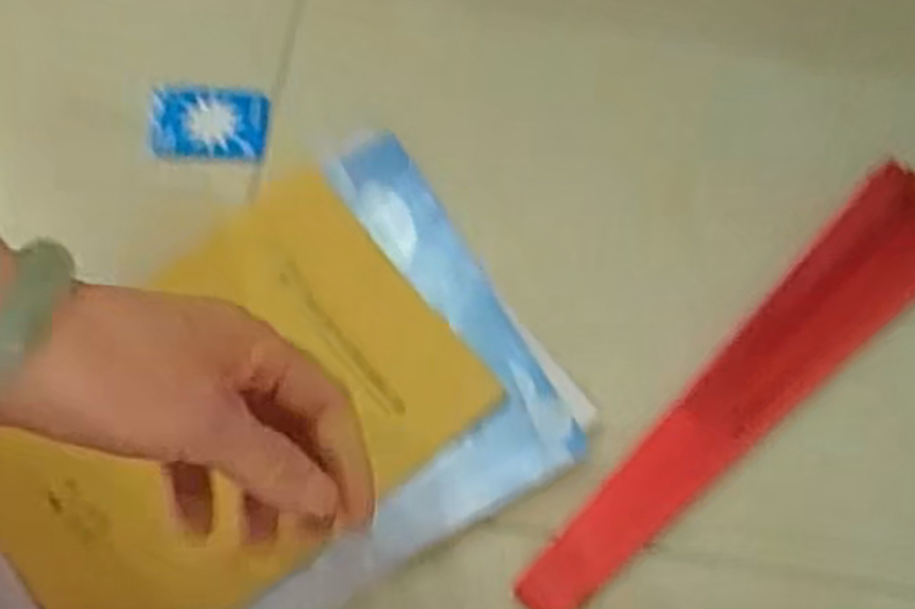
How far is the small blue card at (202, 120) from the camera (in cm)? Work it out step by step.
Opposite edges: (148, 118), (270, 127)
Actual span ≈ 6.1 cm
Span in pixels = √((270 - 148)² + (127 - 118)²) = 122 px
Focal length ≈ 1050 px
Depth = focal length × actual span / span in pixels = 1050 × 6.1 / 122 = 52.5 cm
